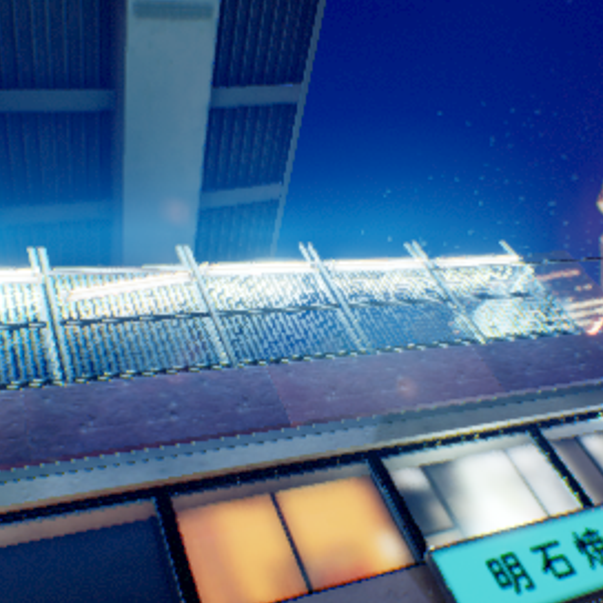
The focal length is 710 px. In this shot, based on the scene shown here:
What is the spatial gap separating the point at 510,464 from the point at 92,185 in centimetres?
1470

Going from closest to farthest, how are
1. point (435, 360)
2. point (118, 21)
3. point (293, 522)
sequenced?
point (293, 522)
point (435, 360)
point (118, 21)

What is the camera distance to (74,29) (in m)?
17.2

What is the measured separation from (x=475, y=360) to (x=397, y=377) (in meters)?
1.53

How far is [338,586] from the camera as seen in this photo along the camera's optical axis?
7.31m

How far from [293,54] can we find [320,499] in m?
14.8

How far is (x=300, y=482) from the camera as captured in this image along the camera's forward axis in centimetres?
893

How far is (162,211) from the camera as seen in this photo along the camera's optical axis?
783 inches

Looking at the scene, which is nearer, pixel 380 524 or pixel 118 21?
pixel 380 524

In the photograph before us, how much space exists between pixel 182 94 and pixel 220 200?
16.0 ft

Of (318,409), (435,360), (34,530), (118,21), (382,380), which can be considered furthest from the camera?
(118,21)

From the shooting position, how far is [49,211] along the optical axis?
20.0 metres

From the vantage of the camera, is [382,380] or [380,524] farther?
[382,380]

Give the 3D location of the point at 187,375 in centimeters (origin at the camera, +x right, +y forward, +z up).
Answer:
(-143, 887, -93)

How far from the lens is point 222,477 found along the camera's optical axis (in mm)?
8055

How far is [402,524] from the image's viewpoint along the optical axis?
27.2 ft

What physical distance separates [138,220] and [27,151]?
131 inches

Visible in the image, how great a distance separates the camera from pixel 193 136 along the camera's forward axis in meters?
18.6

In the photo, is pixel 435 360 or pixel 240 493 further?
pixel 435 360

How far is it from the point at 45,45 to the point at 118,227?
17.2 ft

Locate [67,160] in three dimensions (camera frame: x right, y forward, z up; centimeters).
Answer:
(-640, 1955, 384)

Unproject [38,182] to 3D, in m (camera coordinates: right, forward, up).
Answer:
(-7.24, 19.67, 3.25)

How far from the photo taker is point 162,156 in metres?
18.7
